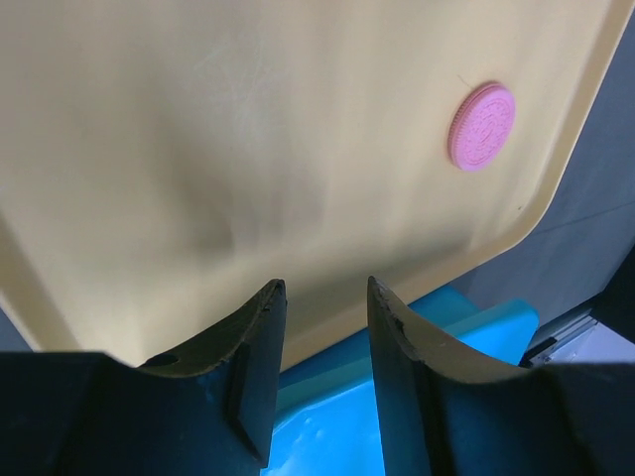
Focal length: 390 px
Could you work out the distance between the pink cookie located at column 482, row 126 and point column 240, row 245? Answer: about 13.7cm
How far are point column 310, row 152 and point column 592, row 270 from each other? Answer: about 52.1cm
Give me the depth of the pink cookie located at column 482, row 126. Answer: about 19.8cm
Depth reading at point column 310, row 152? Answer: about 15.3cm
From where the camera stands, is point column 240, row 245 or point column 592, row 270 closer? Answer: point column 240, row 245
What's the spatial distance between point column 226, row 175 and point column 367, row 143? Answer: about 6.4cm
